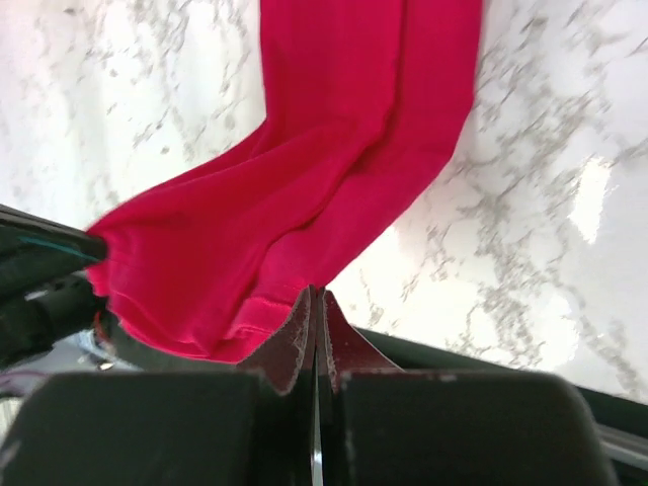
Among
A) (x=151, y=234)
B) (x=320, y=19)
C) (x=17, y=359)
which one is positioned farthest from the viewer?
(x=17, y=359)

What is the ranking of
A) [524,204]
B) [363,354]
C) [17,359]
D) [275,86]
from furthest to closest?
[17,359] > [275,86] > [524,204] > [363,354]

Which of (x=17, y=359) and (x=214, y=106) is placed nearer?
(x=214, y=106)

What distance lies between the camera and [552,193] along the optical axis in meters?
0.25

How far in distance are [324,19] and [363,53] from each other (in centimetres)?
4.0

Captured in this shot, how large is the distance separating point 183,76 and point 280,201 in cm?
20.3

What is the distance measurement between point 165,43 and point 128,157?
0.438 feet

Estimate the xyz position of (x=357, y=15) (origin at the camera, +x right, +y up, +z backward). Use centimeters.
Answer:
(2.5, 15.7, -27.0)

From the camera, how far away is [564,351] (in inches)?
10.58

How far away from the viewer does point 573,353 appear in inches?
10.48

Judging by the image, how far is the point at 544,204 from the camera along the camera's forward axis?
9.99 inches

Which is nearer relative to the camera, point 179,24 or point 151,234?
point 151,234

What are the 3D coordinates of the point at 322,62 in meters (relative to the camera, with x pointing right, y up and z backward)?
(0.000, 0.134, -0.290)

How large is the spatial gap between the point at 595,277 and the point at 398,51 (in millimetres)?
195

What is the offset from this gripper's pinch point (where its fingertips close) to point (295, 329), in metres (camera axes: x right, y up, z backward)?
(-0.005, -0.001, 0.046)

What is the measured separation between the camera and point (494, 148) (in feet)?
0.85

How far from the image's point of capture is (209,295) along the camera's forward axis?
22.5cm

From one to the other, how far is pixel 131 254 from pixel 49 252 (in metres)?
0.04

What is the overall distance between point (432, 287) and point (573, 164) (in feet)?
0.41

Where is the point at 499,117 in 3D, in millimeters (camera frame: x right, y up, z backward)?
(115, 81, -254)

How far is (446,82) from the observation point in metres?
0.26

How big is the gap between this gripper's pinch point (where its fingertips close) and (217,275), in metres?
0.10

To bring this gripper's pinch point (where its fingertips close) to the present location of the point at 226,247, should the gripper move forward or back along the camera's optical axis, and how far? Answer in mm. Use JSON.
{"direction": "forward", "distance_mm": 90}

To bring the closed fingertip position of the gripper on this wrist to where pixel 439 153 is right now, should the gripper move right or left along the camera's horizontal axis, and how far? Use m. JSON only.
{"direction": "right", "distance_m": 0.082}

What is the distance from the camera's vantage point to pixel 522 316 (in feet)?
0.91

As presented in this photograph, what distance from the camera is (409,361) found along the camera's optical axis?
33.0 cm

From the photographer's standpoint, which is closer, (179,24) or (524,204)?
(524,204)
